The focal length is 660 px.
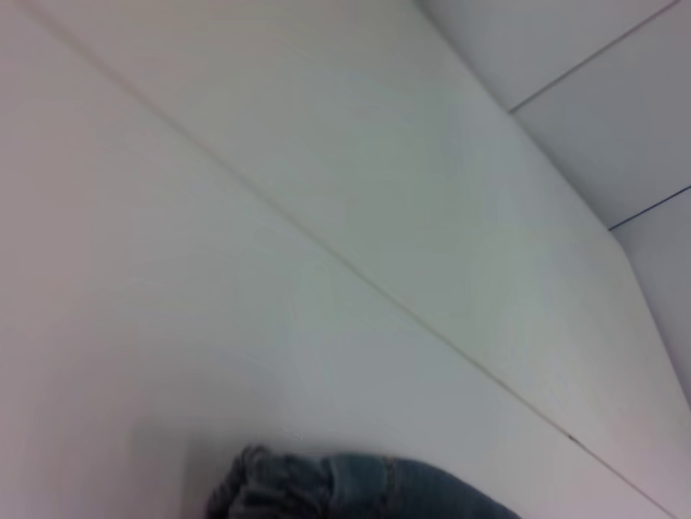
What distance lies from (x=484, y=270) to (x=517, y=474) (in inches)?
7.55

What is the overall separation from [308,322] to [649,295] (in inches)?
34.94

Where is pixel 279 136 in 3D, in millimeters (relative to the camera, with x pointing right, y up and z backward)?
(-37, 78, -411)

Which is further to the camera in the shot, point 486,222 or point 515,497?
point 486,222

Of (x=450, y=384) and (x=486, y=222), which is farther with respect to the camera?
(x=486, y=222)

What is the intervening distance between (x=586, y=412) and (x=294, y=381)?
384mm

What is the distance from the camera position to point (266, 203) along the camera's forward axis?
36.4 centimetres

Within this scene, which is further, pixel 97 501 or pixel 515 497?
pixel 515 497

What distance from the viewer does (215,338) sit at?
0.927 ft

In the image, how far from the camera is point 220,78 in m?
0.392

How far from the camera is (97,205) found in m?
0.269

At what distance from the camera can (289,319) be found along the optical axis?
0.329m

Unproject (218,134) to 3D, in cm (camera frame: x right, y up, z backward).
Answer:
(-6.5, 7.0, -36.1)

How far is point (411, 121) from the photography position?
2.027 ft

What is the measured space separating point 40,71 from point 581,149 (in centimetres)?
83.2

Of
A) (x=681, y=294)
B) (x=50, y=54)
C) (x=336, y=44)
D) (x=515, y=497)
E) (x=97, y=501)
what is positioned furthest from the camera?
(x=681, y=294)

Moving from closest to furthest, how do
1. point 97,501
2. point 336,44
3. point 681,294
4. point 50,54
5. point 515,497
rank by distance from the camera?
1. point 97,501
2. point 50,54
3. point 515,497
4. point 336,44
5. point 681,294

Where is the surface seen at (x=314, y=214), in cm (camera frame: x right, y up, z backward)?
(-1.4, 2.9, -39.8)

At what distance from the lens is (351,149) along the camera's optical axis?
48.3cm

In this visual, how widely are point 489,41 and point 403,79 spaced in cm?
23.6

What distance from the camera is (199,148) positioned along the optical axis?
34.1 centimetres

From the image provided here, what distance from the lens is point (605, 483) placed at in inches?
21.35

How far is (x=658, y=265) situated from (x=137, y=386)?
1.012m
